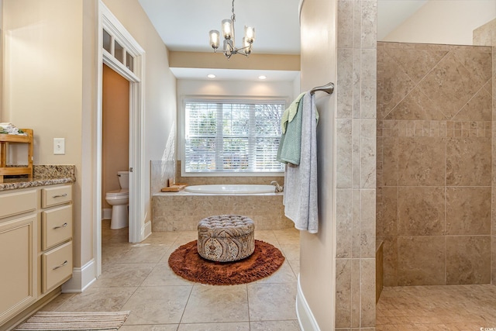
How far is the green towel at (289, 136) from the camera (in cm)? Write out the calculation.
Endpoints: (300, 97), (296, 165)
Real size ≈ 36.5 cm
Size in pixels = √((300 − 296)² + (165 − 97)²) = 68 px
Focal length ≈ 220 px
Distance = focal length × real size / size in pixels = 220 × 36.5 / 68 = 118.1 cm
